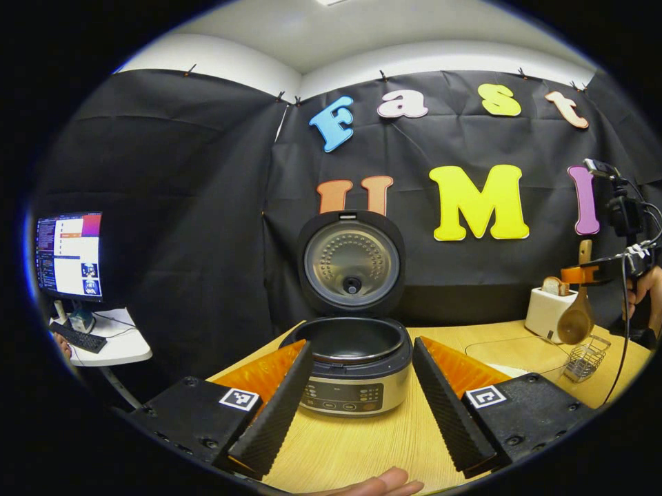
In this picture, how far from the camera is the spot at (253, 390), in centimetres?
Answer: about 7.9 centimetres
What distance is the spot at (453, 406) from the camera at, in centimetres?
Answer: about 5.4 centimetres
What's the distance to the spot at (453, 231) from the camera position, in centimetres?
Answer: about 62.8 centimetres
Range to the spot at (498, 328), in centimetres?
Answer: about 52.1 centimetres
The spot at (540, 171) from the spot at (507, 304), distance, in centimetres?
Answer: about 56.8 centimetres
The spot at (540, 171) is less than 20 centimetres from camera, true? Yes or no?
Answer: no
